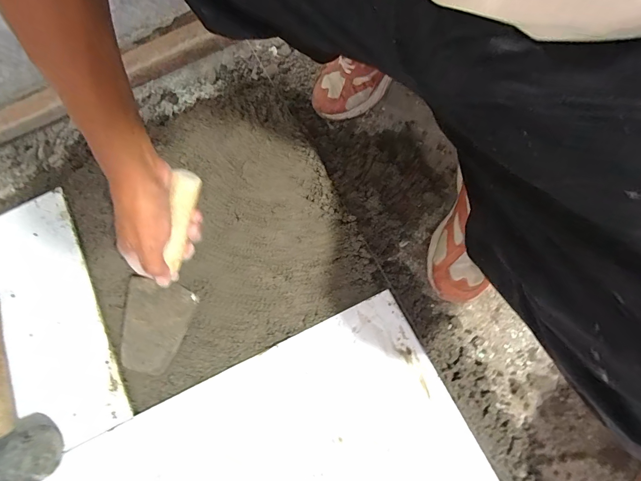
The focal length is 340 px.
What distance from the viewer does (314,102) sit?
626mm

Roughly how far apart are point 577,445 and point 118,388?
0.64 m

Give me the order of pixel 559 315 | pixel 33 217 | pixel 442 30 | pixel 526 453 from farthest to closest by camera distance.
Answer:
pixel 33 217
pixel 526 453
pixel 442 30
pixel 559 315

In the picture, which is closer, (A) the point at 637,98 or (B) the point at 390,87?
(A) the point at 637,98

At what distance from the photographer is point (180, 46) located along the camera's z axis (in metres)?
0.69

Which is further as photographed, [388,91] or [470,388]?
[388,91]

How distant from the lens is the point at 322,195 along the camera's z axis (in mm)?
528

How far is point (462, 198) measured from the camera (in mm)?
536

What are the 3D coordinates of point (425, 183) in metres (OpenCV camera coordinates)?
(0.176, -0.094, 0.595)

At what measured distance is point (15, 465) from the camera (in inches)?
14.02

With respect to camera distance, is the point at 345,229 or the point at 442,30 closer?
the point at 442,30

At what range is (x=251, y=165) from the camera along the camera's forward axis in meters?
0.56

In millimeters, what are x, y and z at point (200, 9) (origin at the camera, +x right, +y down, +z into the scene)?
(-100, -191, 287)

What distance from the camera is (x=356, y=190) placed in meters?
0.56

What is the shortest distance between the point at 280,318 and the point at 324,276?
0.296 ft

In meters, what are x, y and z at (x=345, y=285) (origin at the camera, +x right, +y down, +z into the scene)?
(0.034, 0.068, 0.498)

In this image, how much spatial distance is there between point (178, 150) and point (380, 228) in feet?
1.18

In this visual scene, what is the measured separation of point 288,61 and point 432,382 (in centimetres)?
63.3

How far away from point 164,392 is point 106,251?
0.24 metres

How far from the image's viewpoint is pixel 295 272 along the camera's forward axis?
502mm

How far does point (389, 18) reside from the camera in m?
0.28

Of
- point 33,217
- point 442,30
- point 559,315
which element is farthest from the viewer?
point 33,217

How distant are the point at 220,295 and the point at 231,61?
488mm
